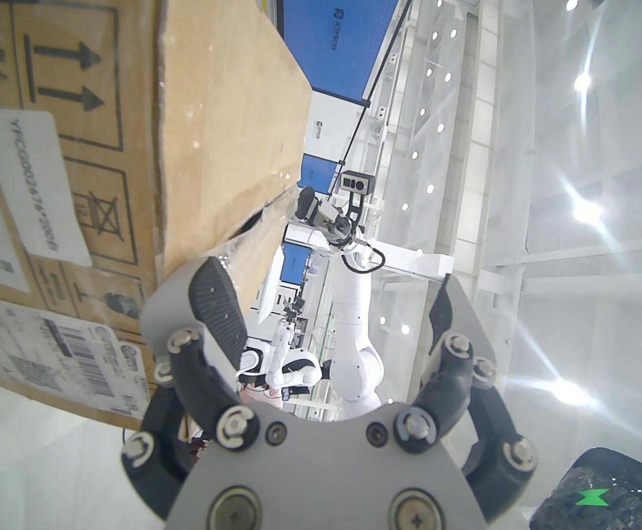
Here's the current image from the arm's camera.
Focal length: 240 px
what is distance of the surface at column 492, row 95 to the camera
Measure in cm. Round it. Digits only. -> 660
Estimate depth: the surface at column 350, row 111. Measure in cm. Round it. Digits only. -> 299
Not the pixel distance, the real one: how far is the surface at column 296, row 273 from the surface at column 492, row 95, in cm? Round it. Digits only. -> 798
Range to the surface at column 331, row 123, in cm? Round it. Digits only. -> 328
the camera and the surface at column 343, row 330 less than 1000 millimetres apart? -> yes
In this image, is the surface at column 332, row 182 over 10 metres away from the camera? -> no
